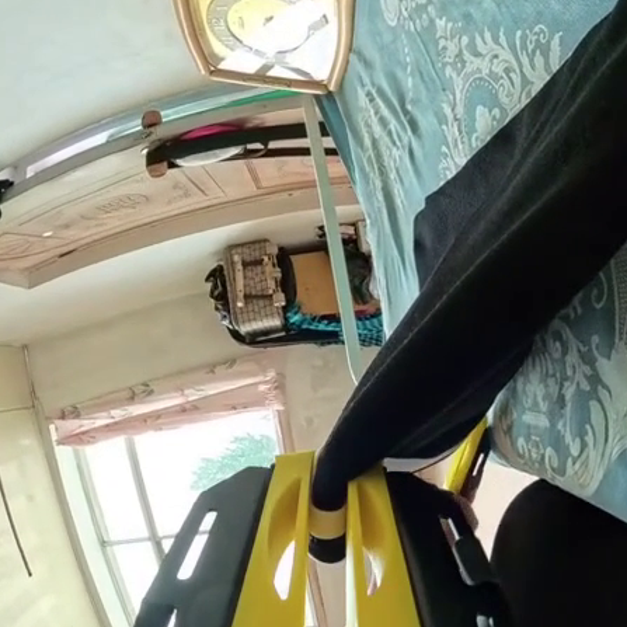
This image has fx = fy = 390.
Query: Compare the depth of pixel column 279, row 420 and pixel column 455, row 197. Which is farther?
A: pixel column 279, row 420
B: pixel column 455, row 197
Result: A: pixel column 279, row 420
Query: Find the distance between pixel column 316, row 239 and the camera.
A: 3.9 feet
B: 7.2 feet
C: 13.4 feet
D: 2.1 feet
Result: B: 7.2 feet
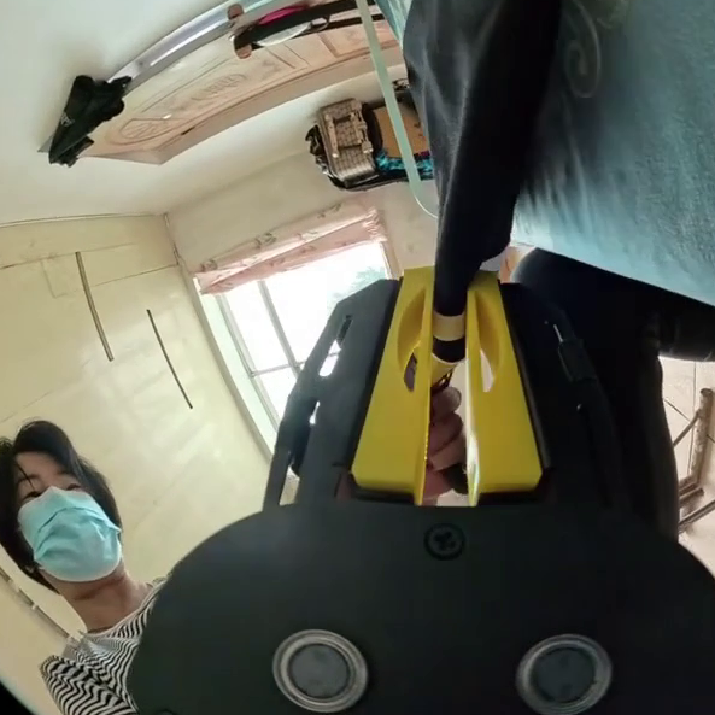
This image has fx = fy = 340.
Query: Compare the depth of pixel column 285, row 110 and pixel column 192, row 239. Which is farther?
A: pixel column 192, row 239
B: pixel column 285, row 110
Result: A: pixel column 192, row 239
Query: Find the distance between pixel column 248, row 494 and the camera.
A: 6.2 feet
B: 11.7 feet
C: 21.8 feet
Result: B: 11.7 feet
